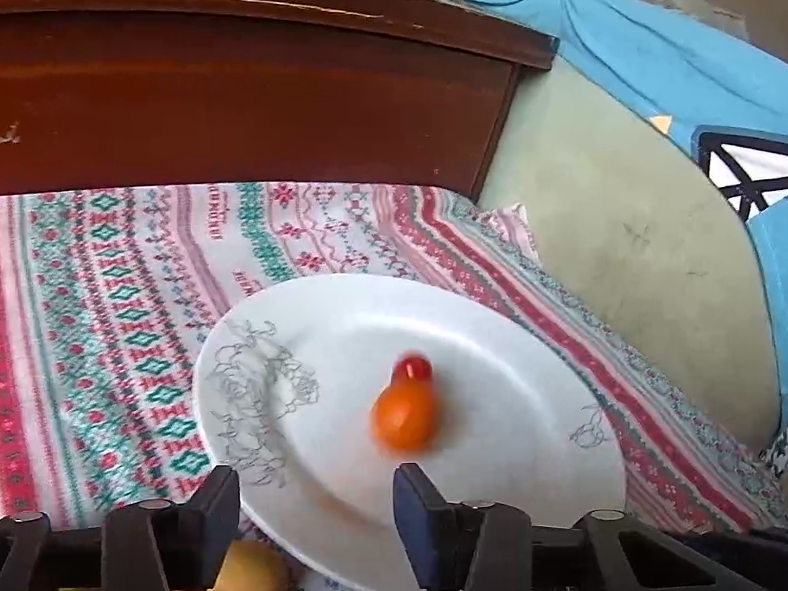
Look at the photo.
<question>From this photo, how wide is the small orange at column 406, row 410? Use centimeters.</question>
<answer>Approximately 2.9 centimetres.</answer>
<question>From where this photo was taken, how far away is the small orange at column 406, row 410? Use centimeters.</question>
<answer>Maybe 24.1 centimetres.</answer>
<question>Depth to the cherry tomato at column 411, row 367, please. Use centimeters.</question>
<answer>I'd estimate 26.4 centimetres.</answer>
